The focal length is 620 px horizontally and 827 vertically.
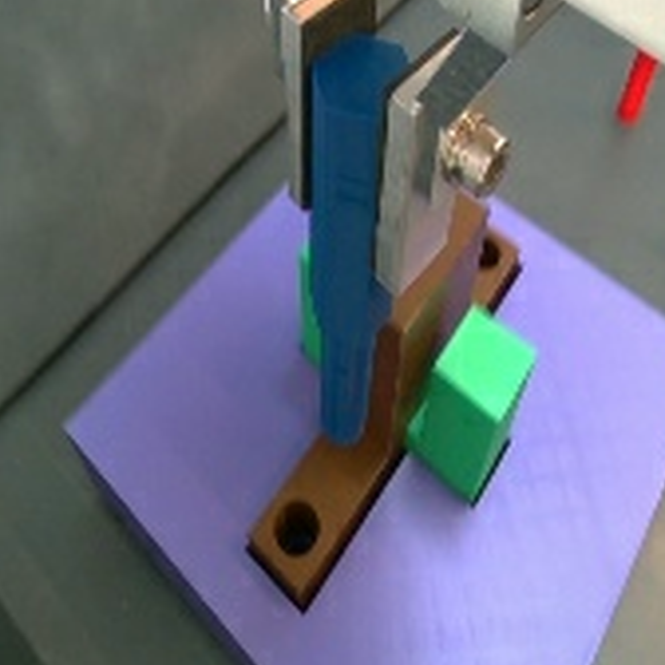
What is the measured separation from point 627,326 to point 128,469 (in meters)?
0.253

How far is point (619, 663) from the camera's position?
11.67 inches

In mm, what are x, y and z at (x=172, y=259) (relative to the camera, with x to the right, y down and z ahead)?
(-107, -37, 412)

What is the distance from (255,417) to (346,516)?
0.198 feet

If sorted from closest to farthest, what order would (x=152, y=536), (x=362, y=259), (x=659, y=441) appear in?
(x=362, y=259) → (x=152, y=536) → (x=659, y=441)

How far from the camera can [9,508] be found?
333 mm

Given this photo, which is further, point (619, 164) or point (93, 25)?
point (619, 164)

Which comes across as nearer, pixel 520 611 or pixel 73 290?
pixel 520 611

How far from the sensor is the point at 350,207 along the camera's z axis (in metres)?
0.138

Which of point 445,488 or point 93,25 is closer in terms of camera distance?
point 445,488

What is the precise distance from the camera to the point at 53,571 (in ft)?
1.039

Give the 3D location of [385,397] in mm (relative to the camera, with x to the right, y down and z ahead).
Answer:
(21, 20, 249)

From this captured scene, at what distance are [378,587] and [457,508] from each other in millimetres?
45

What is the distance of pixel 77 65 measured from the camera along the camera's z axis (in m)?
0.378

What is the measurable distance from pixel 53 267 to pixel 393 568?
0.247 meters

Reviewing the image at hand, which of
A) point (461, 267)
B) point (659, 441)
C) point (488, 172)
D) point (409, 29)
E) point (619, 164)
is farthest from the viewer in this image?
point (409, 29)

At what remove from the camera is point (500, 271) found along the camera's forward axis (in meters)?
0.323

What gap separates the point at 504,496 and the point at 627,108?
0.985ft

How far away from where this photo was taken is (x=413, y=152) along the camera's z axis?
11.7cm

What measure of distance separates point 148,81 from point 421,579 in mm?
294

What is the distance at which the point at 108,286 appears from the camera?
0.391 meters

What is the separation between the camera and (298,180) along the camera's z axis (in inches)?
5.81

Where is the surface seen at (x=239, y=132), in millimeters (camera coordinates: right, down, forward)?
(-67, -107, 444)
